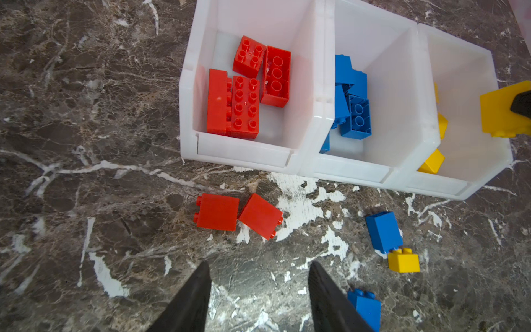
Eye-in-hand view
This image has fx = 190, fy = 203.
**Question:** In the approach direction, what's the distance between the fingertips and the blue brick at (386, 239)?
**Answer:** Around 10.3 cm.

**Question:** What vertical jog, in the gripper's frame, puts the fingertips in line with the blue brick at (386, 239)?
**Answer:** Down: 9.0 cm.

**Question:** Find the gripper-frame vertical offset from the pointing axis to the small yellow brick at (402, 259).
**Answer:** Down: 11.1 cm.

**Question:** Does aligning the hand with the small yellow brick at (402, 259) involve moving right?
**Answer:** Yes.

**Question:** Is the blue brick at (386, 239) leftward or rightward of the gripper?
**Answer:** Right.

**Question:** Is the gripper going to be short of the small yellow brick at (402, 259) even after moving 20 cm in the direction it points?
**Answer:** No.

